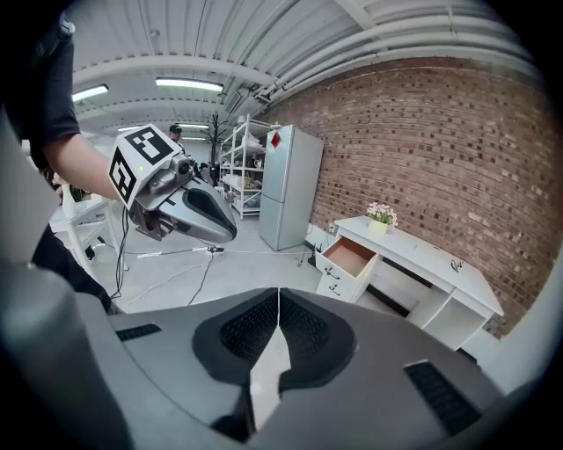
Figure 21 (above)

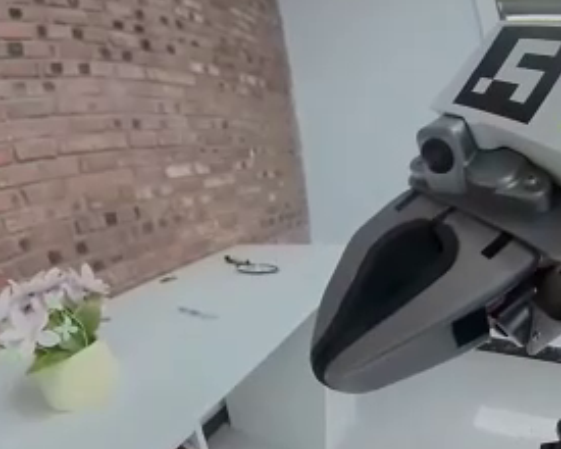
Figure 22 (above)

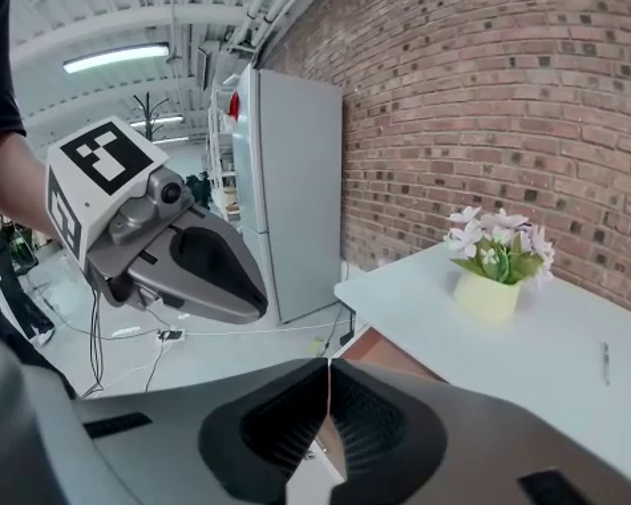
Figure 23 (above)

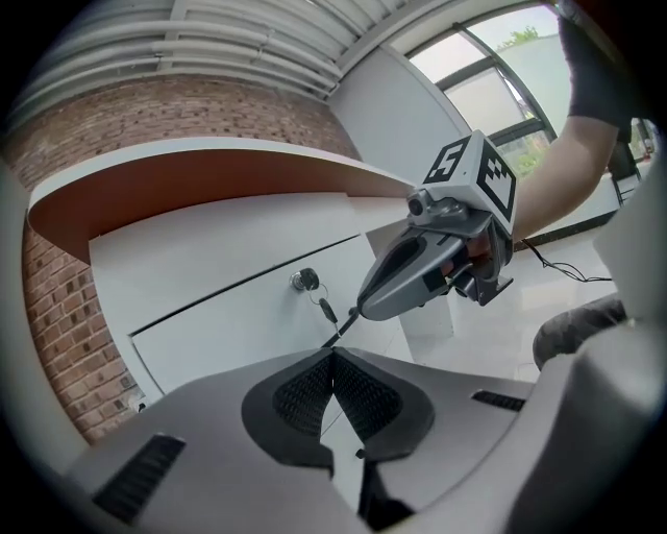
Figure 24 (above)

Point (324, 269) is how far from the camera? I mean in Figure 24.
0.20 meters.

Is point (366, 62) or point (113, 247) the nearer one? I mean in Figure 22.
Point (113, 247).

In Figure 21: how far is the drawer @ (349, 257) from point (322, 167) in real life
1.29 meters.

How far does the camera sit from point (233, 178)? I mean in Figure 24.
0.11 meters.

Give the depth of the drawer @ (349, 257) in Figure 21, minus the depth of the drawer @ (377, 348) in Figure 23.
0.40 meters.

